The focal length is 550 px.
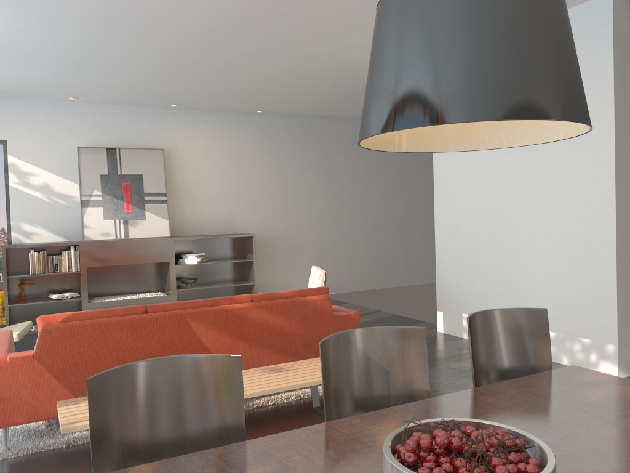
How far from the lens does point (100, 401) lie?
64.0 inches

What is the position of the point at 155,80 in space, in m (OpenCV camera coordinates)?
(-1.98, -1.87, 6.78)

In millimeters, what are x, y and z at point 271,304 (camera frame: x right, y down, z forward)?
(-322, 532, 3991)

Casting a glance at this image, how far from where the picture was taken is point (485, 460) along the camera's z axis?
1.37 meters

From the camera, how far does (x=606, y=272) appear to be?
14.9 feet

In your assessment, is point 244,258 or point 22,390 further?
point 244,258

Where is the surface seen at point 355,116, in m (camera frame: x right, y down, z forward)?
(0.71, -2.04, 9.63)

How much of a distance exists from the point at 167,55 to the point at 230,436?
4858 millimetres

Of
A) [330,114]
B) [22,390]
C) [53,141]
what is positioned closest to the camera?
[22,390]

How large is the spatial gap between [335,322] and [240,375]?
254 centimetres

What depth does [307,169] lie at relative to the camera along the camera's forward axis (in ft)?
31.3

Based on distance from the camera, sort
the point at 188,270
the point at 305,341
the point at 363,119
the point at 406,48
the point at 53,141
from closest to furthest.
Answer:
the point at 406,48 → the point at 363,119 → the point at 305,341 → the point at 53,141 → the point at 188,270

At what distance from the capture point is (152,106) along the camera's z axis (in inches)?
325

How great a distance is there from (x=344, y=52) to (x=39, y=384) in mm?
4278

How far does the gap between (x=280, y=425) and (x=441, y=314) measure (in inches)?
127

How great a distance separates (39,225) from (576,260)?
22.2 ft

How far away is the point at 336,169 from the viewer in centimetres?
983

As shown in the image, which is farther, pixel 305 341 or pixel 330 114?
pixel 330 114

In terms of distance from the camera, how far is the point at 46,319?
133 inches

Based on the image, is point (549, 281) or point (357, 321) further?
point (549, 281)

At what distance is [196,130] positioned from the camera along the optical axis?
28.3ft

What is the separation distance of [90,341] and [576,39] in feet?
14.9

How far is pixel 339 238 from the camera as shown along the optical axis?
9872mm
